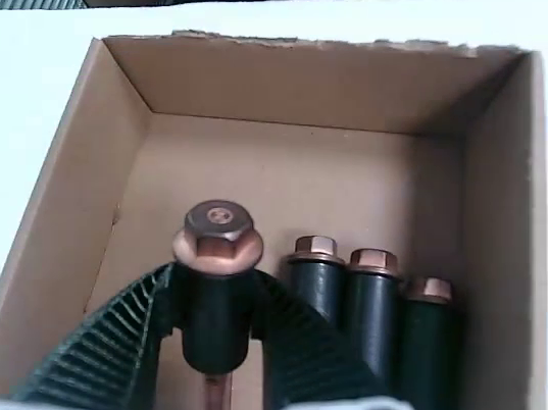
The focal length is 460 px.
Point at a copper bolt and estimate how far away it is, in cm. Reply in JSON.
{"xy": [371, 260], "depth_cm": 15.9}
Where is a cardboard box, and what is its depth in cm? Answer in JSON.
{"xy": [401, 148], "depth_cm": 18.9}
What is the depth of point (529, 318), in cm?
11.4
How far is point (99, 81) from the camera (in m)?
0.184
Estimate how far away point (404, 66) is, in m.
0.154
